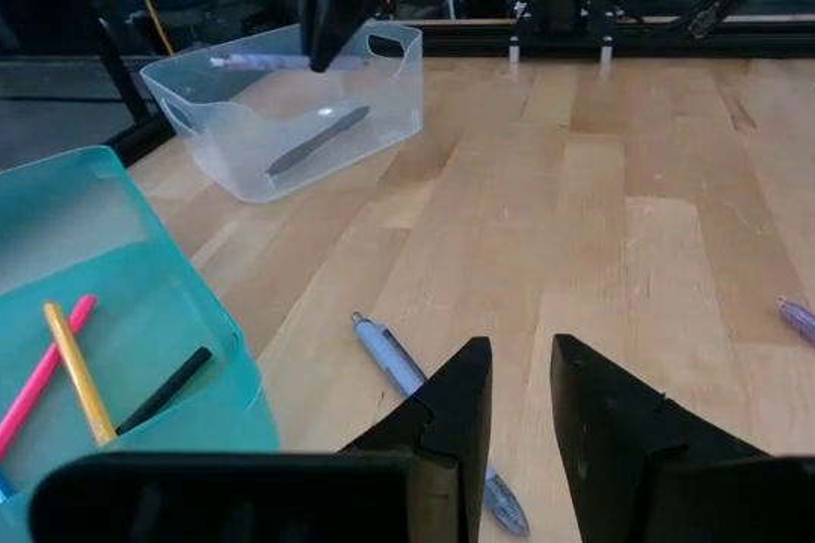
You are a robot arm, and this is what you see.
The arm sets a ruler down so it separates the lavender pen at pixel (806, 323) from the yellow stick at pixel (98, 420). Which side of the ruler is the yellow stick at pixel (98, 420) on in the image, right or left?
1) left 2) right
Answer: 1)
Sweeping a vertical line from the image's left edge toward its right, would it reach the lavender pen at pixel (806, 323) before the yellow stick at pixel (98, 420)?
1) no 2) yes
Answer: 1)
